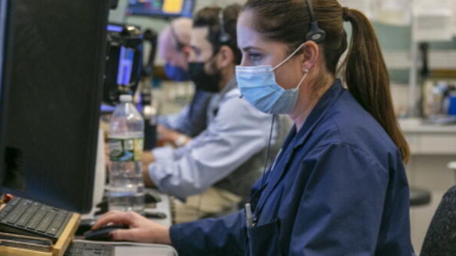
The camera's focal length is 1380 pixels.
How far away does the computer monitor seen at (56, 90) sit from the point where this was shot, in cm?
Around 209.6 cm.
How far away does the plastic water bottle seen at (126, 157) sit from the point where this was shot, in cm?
Around 354.4 cm.
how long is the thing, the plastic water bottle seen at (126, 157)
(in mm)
Somewhere around 300 mm.
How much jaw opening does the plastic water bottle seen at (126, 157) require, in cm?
Something like 8.3 cm.
